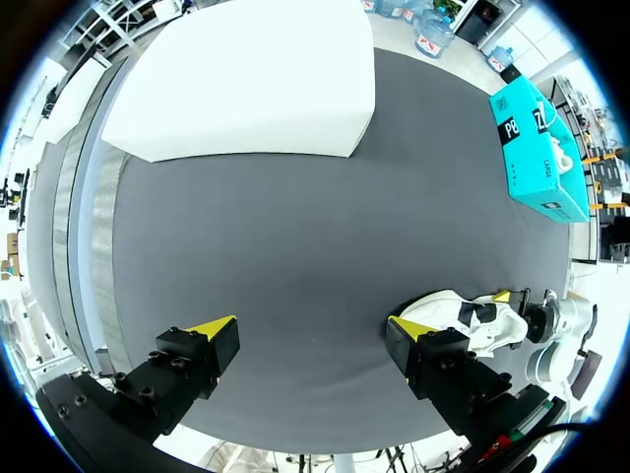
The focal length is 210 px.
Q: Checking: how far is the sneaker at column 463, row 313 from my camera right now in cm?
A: 26
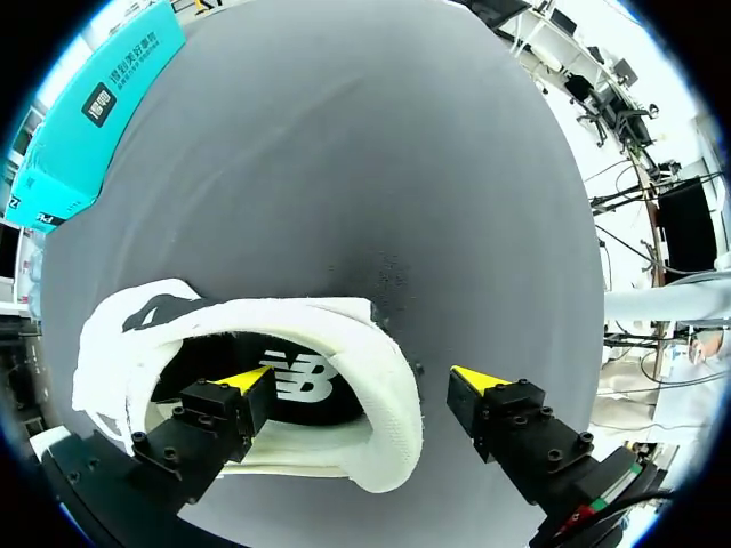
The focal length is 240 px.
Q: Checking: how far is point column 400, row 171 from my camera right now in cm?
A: 19
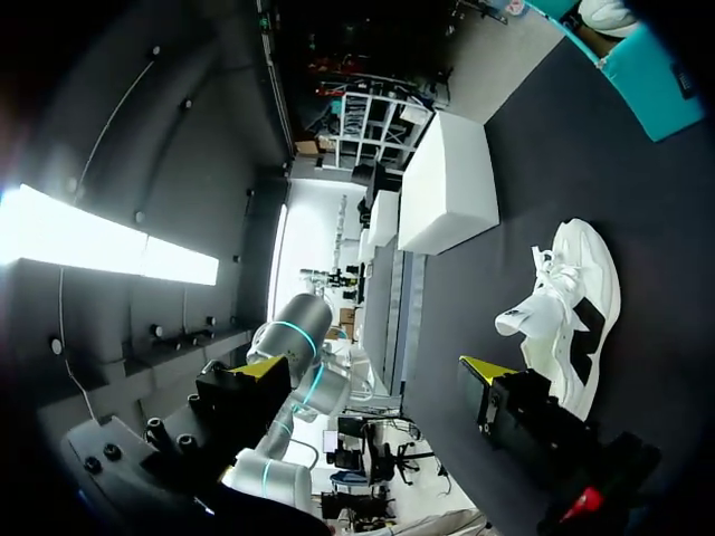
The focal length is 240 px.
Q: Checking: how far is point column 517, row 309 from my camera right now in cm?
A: 22
